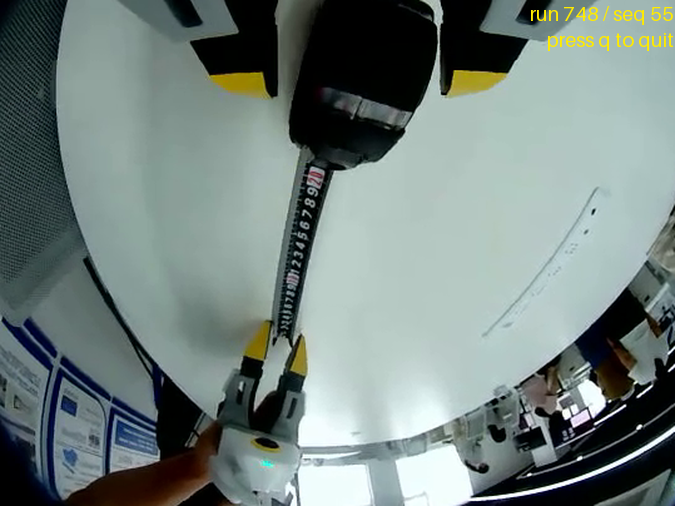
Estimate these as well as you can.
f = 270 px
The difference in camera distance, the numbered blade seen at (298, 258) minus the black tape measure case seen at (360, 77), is 149 mm.
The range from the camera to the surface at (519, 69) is 122 mm.
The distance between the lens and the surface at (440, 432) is 3457 mm.
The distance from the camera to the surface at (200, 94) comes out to 131 mm.
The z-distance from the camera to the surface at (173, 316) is 291 mm.
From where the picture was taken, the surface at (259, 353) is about 268 mm away.
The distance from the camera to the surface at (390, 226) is 212 mm.
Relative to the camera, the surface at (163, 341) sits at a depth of 344 mm.
